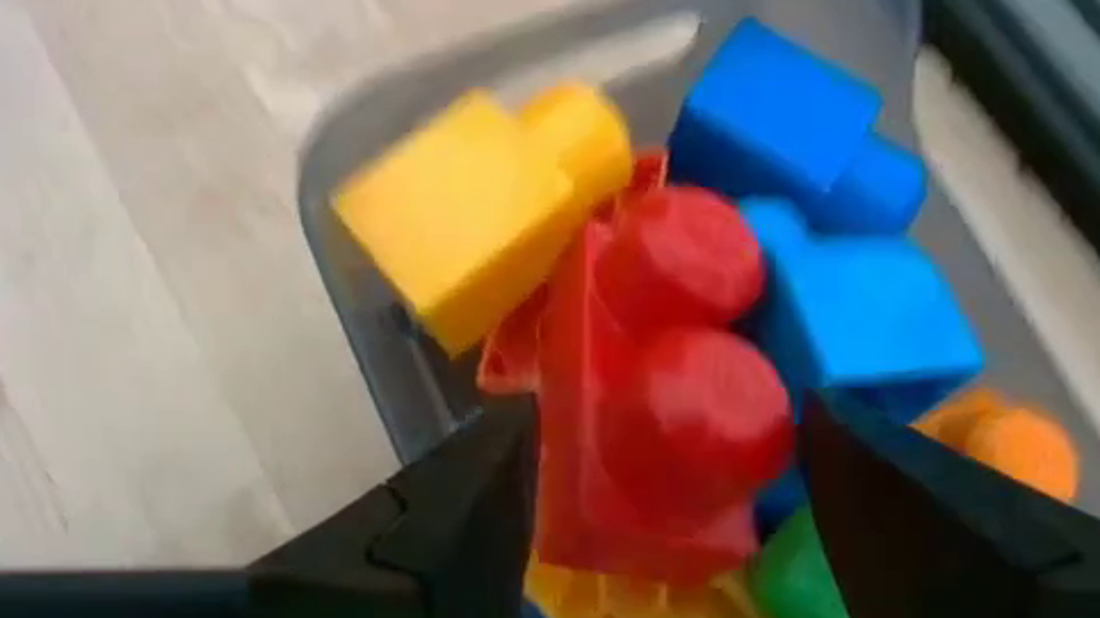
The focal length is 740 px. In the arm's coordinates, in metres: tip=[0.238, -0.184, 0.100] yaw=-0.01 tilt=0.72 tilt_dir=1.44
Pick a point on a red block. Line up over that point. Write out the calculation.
Red block: pixel (660, 391)
Spot straight below the gripper: (667, 417)
Offset right in the picture ≈ -0.001 m
Offset up in the picture ≈ 0.004 m
Picture right, in the arm's axes = (cos(yaw), sin(yaw)) = (cos(-0.01), sin(-0.01)) = (1.000, -0.010)
Picture up, in the arm's axes = (-sin(yaw), cos(yaw)) = (0.010, 1.000)
Move = offset right * picture right + offset up * picture up = -0.001 * (1.000, -0.010) + 0.004 * (0.010, 1.000) = (-0.001, 0.004) m
New position = tip + move = (0.238, -0.184) + (-0.001, 0.004) = (0.237, -0.180) m
Distance to move = sqrt((-0.001)^2 + 0.004^2) = 0.004 m
Already lined up (within 0.02 m)? 0.004 < 0.02, so yes
